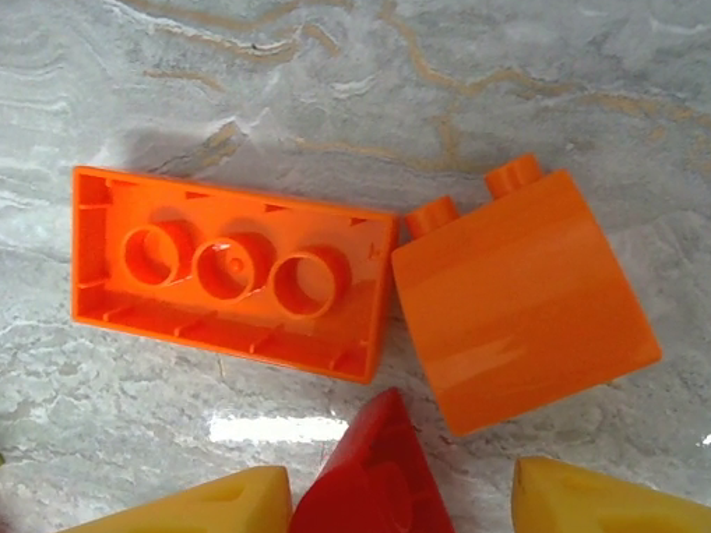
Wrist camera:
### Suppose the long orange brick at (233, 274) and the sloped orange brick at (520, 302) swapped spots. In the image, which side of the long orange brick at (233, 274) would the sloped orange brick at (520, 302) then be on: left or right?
Left.

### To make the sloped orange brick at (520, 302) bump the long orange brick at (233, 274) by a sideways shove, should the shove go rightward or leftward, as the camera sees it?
Leftward.

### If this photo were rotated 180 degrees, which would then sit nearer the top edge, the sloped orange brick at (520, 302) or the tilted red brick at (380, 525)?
The tilted red brick.

